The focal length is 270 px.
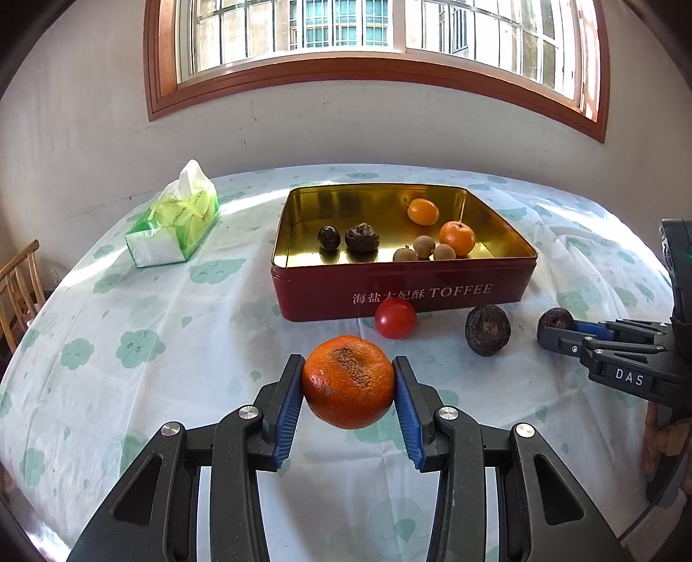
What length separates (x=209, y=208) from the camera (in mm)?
321

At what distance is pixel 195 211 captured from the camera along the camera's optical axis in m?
0.299

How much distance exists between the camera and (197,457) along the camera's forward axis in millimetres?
61

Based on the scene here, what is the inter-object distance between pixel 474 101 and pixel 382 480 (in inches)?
31.83

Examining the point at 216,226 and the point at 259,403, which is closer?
the point at 259,403

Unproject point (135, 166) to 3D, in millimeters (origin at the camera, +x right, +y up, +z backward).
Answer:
(-732, 435, -619)

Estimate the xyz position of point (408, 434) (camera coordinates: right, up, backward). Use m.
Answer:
(0.021, -0.049, -0.081)

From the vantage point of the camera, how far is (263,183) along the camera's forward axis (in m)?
0.486

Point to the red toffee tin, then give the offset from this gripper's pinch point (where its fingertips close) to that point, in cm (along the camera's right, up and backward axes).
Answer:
(402, 289), offset (4.2, 3.7, -6.7)

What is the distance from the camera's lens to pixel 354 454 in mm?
132

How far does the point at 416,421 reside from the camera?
7.7 cm

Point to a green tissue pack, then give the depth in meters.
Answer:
(177, 216), 0.270 meters

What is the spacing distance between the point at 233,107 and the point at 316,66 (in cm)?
25.2

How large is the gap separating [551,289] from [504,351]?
12.1 cm

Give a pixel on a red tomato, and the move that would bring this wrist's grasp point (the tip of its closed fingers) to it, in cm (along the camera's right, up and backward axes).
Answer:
(395, 317), offset (3.3, 1.7, -5.2)

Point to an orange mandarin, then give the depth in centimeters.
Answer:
(348, 380), 9.8 centimeters

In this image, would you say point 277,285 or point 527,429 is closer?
point 527,429

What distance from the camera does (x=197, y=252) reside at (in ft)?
0.963

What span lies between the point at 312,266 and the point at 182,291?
160 millimetres

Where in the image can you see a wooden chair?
(20, 285)

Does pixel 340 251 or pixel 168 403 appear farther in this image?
pixel 340 251

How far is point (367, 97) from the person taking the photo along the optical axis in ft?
1.792
